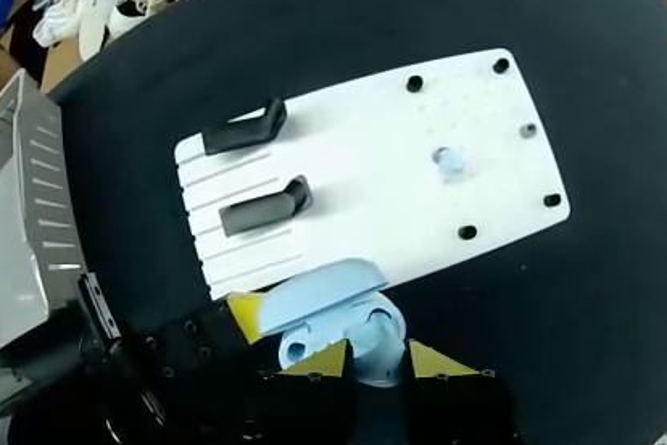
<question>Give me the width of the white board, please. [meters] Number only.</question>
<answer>0.159</answer>
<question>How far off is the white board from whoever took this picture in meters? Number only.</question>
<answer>0.252</answer>
